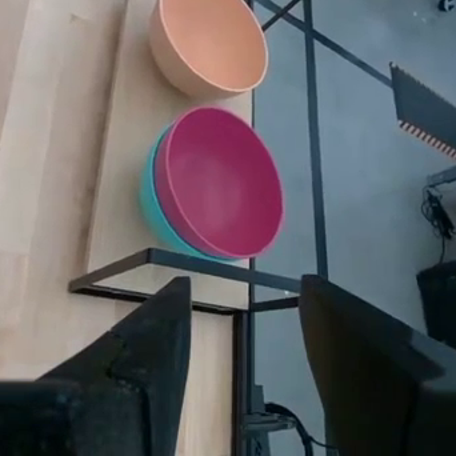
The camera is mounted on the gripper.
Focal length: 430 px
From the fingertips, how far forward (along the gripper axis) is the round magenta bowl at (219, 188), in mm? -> approximately 345 millimeters
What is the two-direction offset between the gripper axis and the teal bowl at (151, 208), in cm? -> 5.7 centimeters to the left / 7.4 centimeters down
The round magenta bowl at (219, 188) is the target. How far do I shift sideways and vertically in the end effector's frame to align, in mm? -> 7 millimeters to the right / 76 millimeters down
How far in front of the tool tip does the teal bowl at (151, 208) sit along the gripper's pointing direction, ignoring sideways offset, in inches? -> approximately 10.9 inches
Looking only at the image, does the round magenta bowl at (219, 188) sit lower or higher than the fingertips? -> higher
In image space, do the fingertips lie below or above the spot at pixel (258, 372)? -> above
